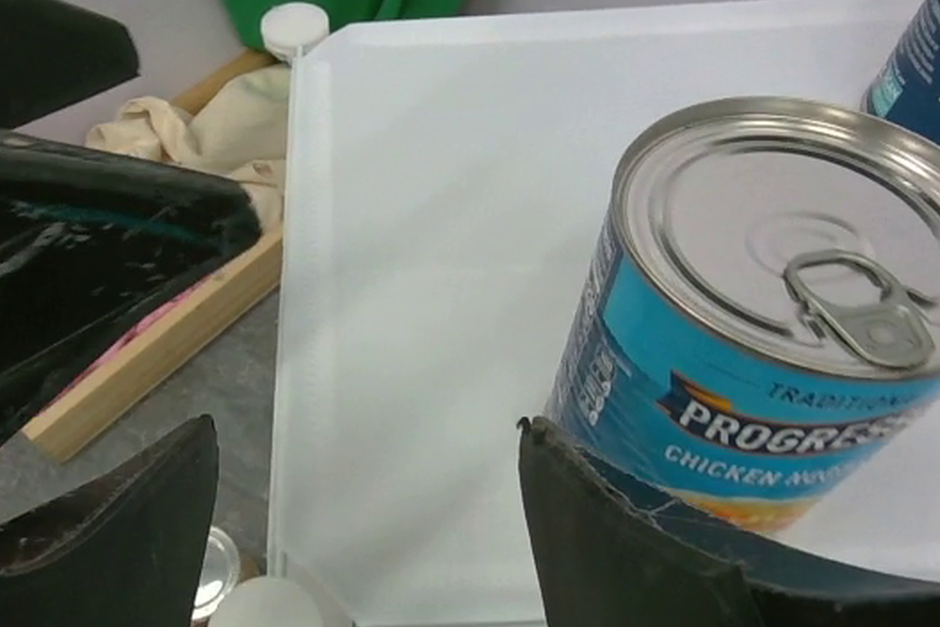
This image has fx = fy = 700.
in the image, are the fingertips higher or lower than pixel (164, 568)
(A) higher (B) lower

A

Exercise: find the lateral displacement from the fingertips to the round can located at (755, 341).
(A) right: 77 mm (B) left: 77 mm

A

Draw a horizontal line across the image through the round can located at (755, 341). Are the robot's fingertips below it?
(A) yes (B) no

A

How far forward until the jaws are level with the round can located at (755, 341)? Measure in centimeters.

0.7 cm.

